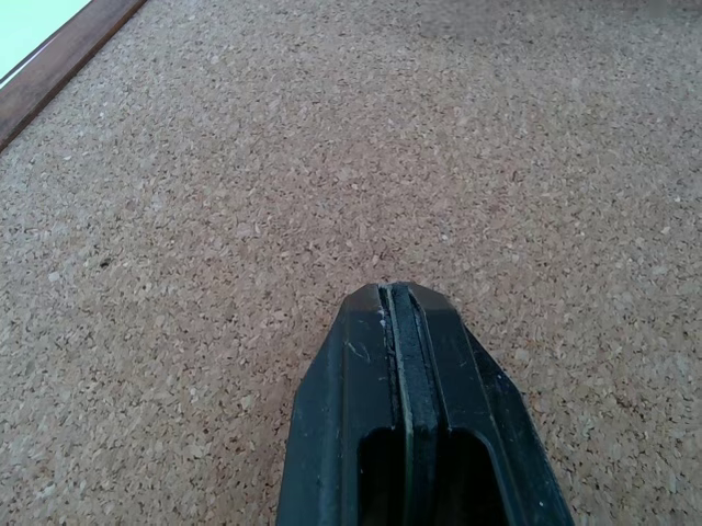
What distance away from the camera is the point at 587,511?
0.275ft

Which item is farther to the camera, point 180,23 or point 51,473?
point 180,23

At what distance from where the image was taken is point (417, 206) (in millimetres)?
121

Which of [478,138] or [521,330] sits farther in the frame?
[478,138]

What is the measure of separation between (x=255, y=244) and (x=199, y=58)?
86 millimetres

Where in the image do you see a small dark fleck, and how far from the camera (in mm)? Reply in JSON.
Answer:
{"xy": [104, 262], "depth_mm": 115}

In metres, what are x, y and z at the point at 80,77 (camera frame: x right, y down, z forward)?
(-0.098, -0.068, 0.154)

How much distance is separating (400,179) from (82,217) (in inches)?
3.64

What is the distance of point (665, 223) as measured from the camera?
116mm

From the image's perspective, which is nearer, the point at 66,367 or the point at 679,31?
the point at 66,367

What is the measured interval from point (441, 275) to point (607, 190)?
57 mm

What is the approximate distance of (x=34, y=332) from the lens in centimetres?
10.6

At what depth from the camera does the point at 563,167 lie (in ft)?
0.414

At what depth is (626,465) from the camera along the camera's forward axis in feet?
0.291

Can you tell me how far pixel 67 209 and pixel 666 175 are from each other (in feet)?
0.573

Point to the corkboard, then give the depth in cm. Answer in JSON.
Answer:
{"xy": [221, 219], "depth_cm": 12.1}

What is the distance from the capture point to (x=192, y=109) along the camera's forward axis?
144 mm

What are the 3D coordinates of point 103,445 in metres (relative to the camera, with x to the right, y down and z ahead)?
(-0.053, 0.039, 0.092)

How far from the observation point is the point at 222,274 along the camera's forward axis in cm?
11.2
